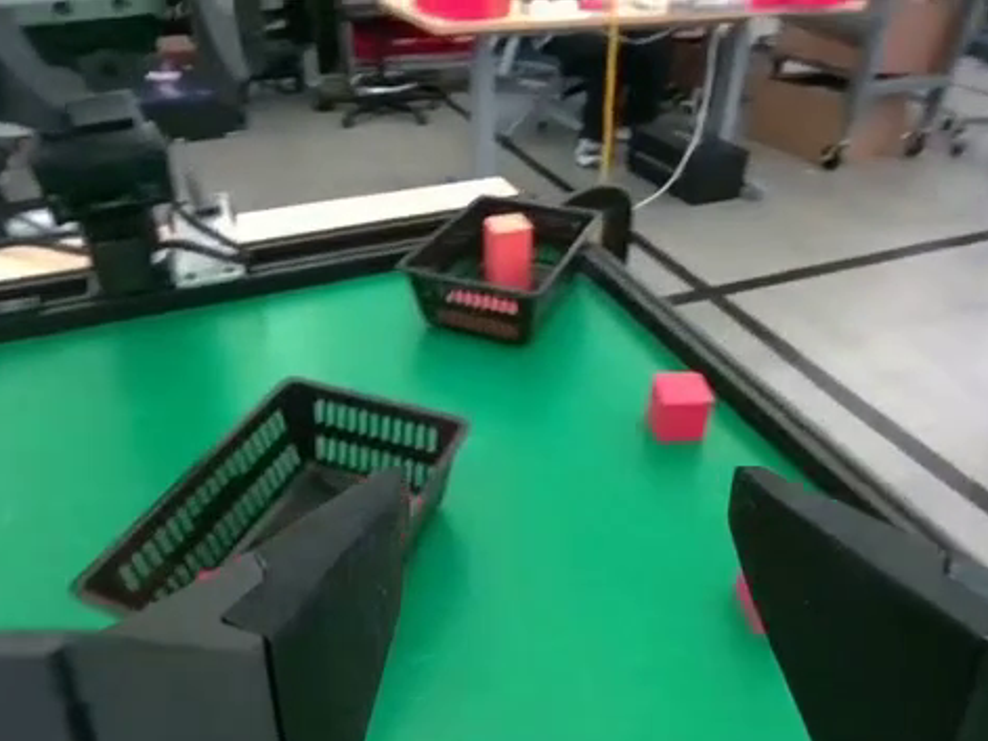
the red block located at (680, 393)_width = 3.4 centimetres
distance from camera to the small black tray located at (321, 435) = 38.3 centimetres
